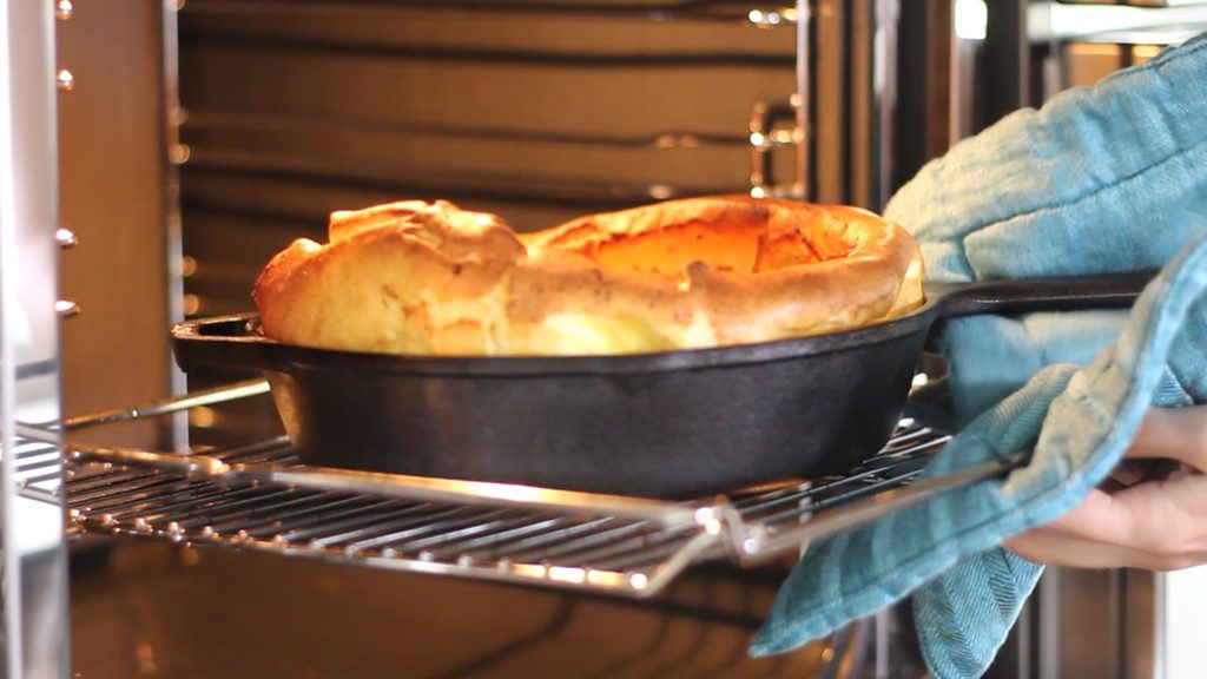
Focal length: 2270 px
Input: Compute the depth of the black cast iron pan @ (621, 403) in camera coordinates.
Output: ~788 mm.
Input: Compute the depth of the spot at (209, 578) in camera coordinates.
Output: ~1307 mm.
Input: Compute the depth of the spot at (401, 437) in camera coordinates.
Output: ~805 mm.
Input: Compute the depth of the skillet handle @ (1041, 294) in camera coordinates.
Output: ~916 mm.
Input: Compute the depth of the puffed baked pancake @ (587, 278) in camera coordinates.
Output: ~791 mm.
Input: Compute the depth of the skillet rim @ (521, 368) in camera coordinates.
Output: ~778 mm.
